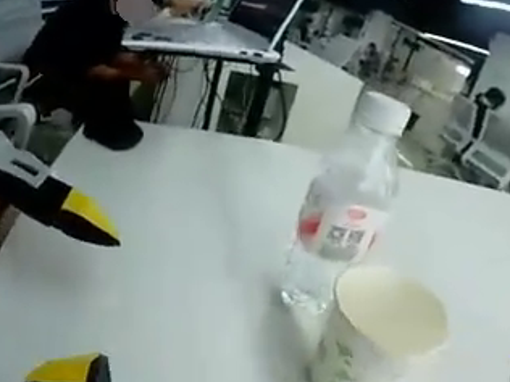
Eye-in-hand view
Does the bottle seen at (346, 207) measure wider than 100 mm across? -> no
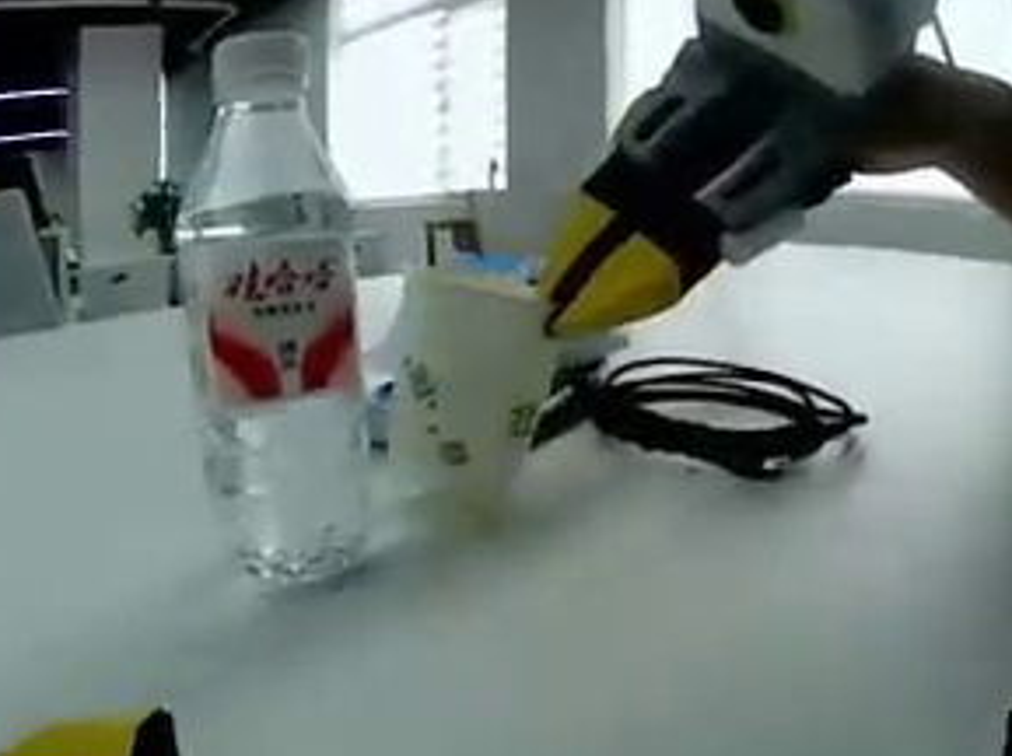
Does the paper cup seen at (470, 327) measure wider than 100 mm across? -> no
